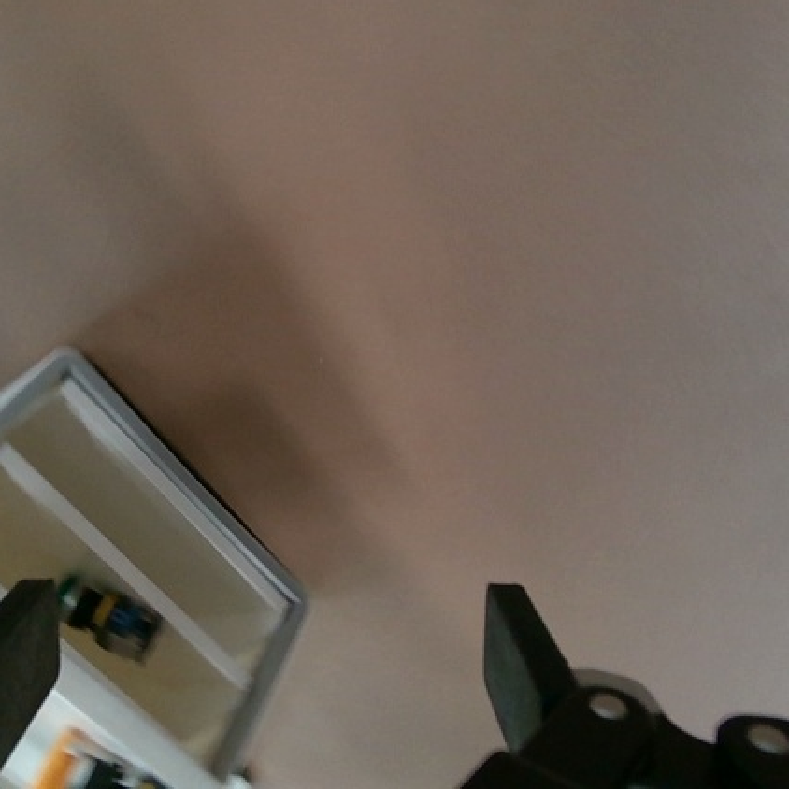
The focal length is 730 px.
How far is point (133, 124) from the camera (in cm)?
37.3
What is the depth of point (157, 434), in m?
0.533
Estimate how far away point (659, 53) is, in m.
0.256
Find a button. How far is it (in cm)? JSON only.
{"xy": [111, 617], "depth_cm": 50.6}
